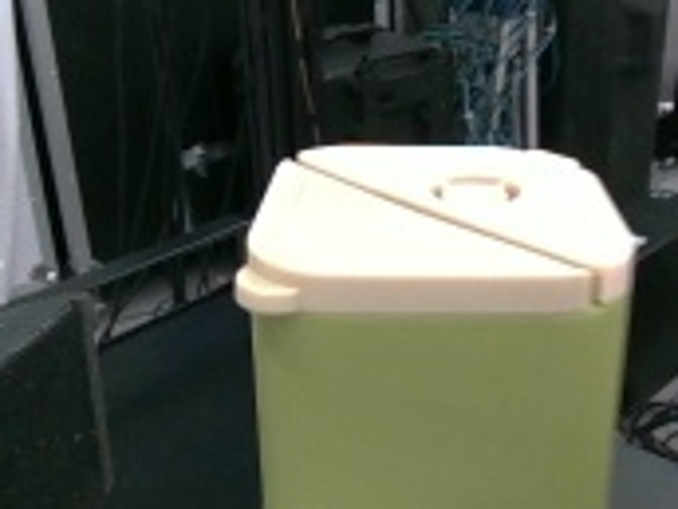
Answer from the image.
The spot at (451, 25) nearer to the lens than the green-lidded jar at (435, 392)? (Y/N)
N

